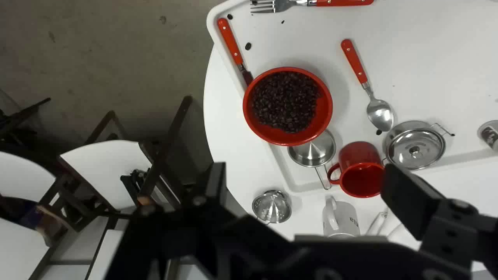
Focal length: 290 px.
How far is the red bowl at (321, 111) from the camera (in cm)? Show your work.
Physical span ≈ 16.5 cm
Edge pixels: (242, 106), (332, 106)
Apparent span = 332 − 242 = 90 px
Depth = focal length × physical span / apparent span = 290 × 16.5 / 90 = 53.2 cm
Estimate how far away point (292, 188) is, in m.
0.704
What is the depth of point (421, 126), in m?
0.536
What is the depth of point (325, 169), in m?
0.660
